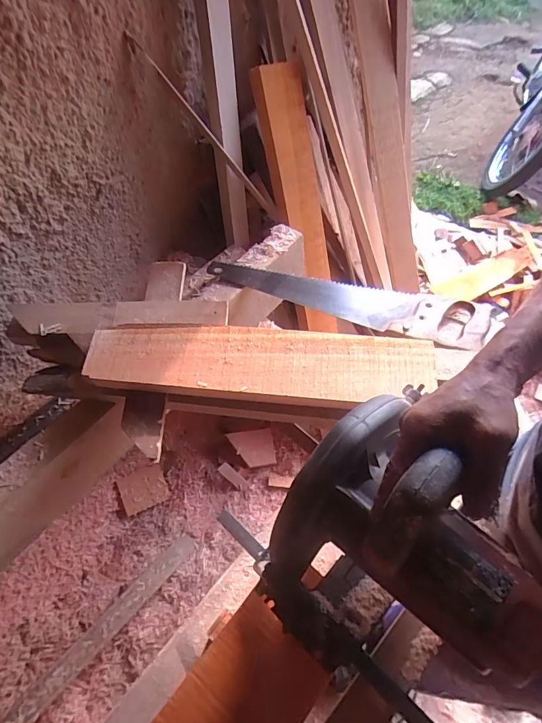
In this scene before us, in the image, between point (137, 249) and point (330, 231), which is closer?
point (137, 249)

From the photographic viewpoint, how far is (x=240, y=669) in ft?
1.408

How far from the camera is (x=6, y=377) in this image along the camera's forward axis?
32.46 inches

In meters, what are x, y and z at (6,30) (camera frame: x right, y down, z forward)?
(-0.350, -0.438, 0.553)

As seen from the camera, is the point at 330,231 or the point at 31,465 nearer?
the point at 31,465

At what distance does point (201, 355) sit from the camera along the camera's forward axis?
0.620m

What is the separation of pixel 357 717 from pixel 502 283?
4.995 feet

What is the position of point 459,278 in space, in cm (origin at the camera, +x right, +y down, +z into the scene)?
(70.0, -30.9, 155.3)

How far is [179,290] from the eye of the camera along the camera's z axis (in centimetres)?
73.4

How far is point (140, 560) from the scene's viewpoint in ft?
3.777

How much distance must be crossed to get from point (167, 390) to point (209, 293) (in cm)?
25.0

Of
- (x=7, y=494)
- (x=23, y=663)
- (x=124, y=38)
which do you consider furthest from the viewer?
(x=23, y=663)

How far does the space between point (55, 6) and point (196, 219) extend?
47.4 cm

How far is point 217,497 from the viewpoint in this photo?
4.175ft

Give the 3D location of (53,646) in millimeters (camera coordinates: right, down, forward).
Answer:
(-529, 692, 1013)

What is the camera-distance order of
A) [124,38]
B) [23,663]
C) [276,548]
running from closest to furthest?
1. [276,548]
2. [124,38]
3. [23,663]

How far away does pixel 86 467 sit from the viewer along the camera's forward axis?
2.257ft

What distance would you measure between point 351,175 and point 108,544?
4.048ft

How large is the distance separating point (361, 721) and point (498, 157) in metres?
2.534

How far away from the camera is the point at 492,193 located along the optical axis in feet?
6.986

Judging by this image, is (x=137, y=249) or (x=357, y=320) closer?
(x=357, y=320)

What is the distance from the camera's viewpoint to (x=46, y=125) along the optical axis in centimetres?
65.1

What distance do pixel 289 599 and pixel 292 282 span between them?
0.535 meters
